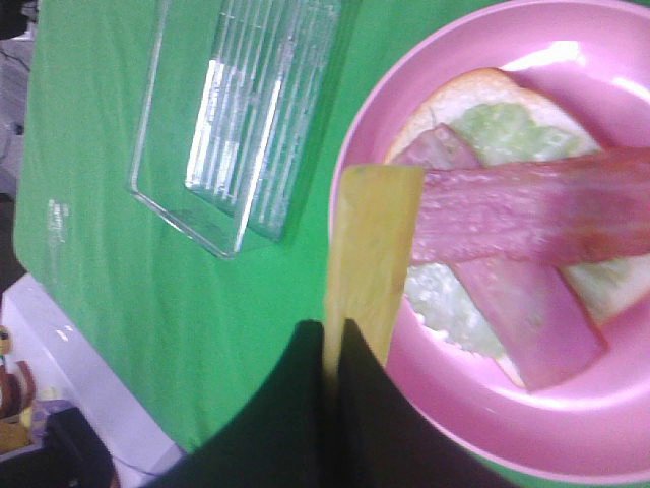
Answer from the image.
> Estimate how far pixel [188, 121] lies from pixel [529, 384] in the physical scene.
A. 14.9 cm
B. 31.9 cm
B. 31.9 cm
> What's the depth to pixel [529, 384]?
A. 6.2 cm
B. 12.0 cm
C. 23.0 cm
C. 23.0 cm
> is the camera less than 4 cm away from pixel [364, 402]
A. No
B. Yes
A. No
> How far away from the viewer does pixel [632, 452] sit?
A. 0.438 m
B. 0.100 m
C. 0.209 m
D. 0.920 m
C. 0.209 m
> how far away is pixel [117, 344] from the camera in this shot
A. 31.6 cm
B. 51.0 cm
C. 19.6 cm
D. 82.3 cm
B. 51.0 cm
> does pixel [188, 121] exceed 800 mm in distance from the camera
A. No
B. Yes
A. No
